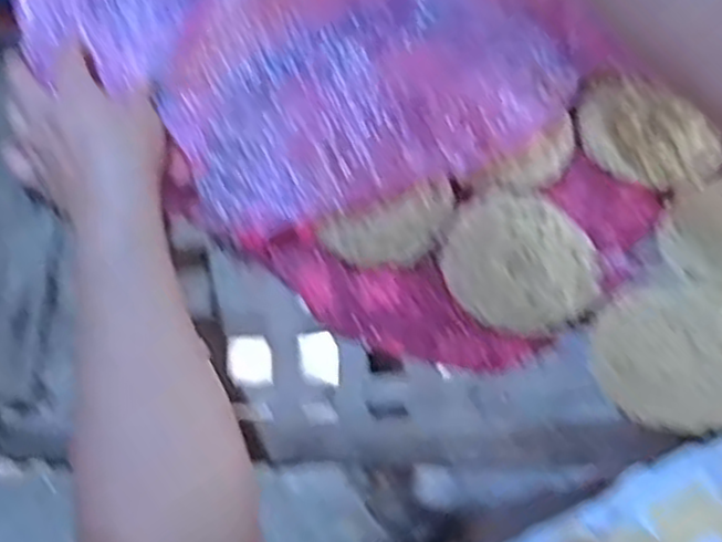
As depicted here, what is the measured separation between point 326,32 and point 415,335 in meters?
0.19

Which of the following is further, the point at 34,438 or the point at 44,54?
the point at 44,54

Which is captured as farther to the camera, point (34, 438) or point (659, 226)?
point (659, 226)

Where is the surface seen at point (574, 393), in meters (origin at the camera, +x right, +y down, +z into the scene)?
(0.107, 0.061, 0.445)

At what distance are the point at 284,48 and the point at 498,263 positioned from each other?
0.18 m

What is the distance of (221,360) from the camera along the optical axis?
0.45m

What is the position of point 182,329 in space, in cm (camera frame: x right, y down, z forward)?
(-8.7, 2.8, 40.5)

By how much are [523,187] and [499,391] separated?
11.7 centimetres

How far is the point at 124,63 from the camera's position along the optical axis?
1.670 feet

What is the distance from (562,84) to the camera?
1.620ft

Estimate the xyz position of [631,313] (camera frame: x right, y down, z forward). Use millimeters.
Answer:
(140, 21, 459)

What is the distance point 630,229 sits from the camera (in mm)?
481

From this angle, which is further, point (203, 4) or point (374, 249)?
point (203, 4)

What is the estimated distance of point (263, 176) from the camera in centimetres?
47.5

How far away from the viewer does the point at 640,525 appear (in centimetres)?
34.9

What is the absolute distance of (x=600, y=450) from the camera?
1.422 ft

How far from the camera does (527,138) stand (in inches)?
19.13

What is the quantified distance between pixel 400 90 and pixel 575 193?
116 millimetres

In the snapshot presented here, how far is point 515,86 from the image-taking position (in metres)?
0.49

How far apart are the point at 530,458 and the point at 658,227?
14.8cm

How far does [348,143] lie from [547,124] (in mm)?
114
